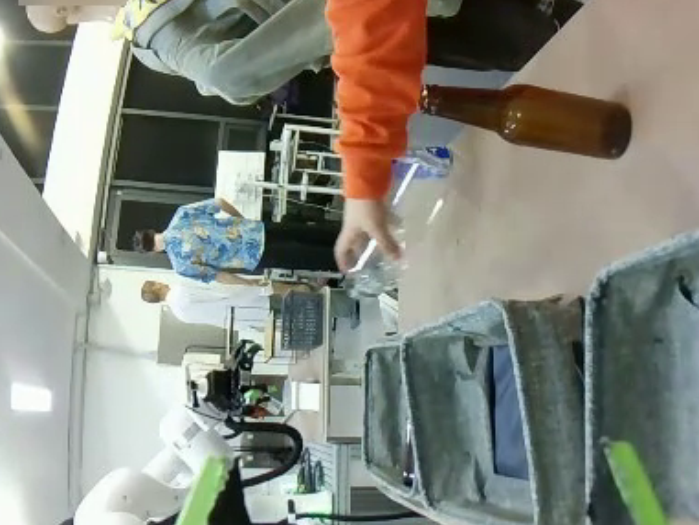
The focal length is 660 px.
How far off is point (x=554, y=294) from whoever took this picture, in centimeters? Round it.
67 cm

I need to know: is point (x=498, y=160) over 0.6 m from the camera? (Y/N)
Y

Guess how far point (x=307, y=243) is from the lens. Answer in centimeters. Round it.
419 cm

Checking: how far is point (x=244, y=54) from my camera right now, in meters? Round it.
1.12 m

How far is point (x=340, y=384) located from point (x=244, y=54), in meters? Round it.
1.86 m

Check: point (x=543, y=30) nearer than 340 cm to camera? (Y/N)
Y

